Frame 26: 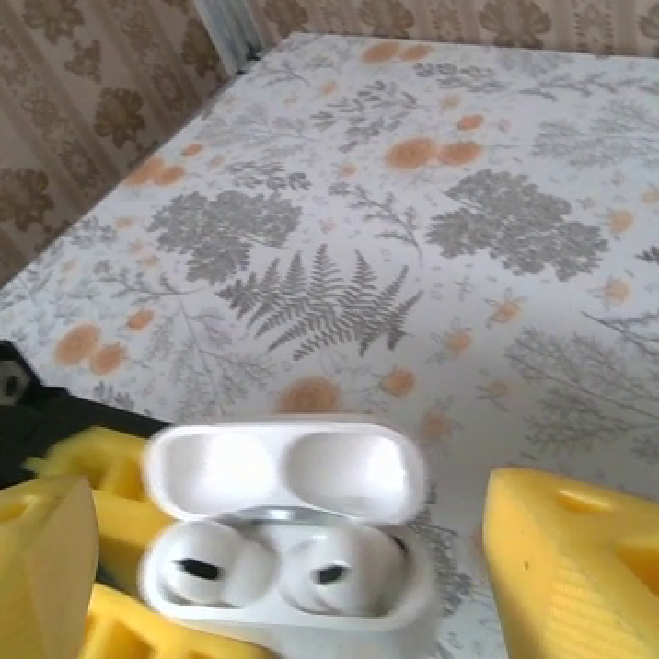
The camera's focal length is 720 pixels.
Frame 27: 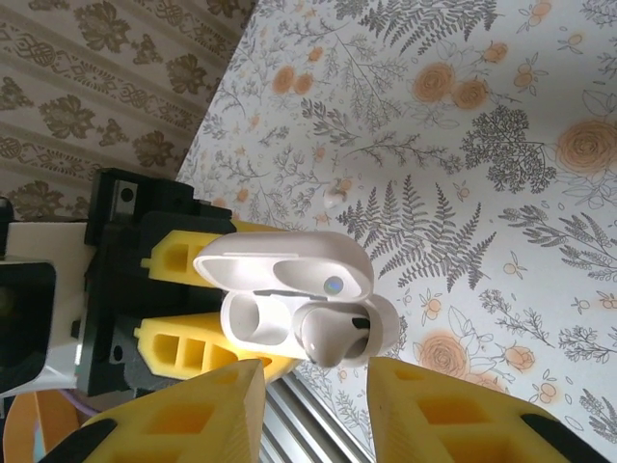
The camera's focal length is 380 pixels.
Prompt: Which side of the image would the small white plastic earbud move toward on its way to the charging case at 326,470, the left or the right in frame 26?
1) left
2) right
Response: 2)

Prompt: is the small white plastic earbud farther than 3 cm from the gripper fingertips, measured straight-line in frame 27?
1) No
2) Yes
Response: 1)

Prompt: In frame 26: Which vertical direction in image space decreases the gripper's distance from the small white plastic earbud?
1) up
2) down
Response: 2)

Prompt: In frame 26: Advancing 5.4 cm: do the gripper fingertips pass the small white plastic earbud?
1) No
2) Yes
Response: 2)

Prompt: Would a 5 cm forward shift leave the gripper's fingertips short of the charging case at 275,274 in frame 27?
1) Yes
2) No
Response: 2)

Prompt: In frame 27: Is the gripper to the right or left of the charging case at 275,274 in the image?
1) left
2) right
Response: 2)

